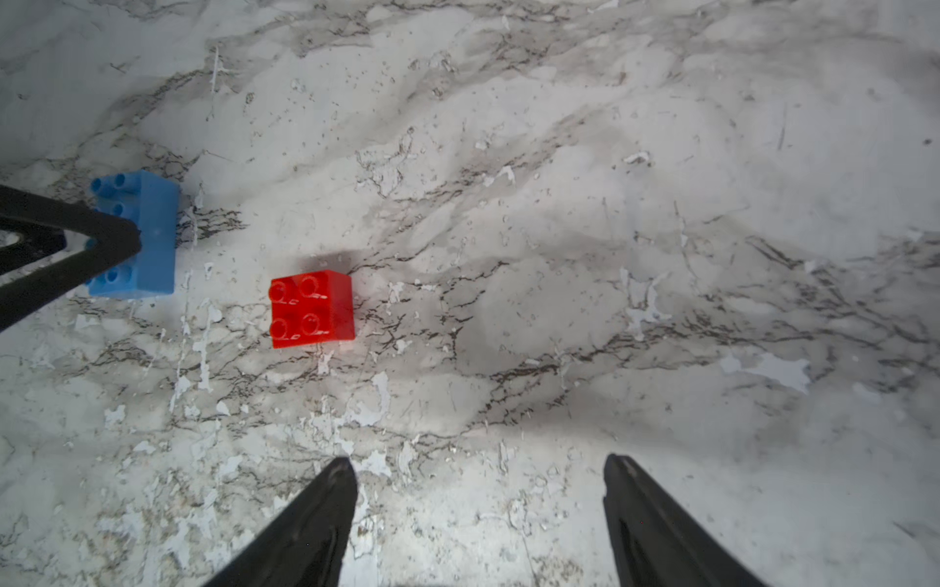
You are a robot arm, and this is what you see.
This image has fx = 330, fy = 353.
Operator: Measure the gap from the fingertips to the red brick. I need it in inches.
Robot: 4.0 in
